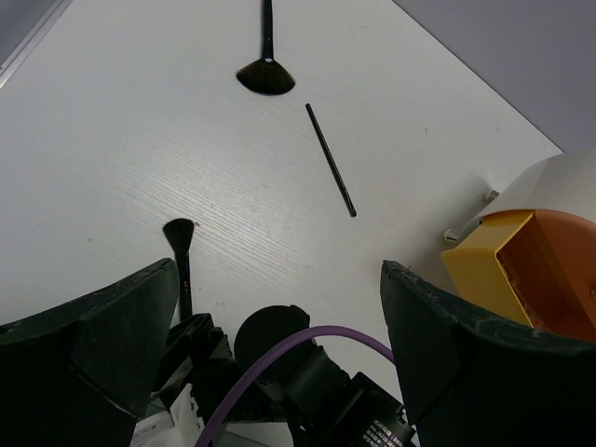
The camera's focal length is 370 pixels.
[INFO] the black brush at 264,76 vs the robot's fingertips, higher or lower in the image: higher
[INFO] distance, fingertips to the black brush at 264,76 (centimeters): 41.7
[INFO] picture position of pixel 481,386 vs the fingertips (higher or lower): lower
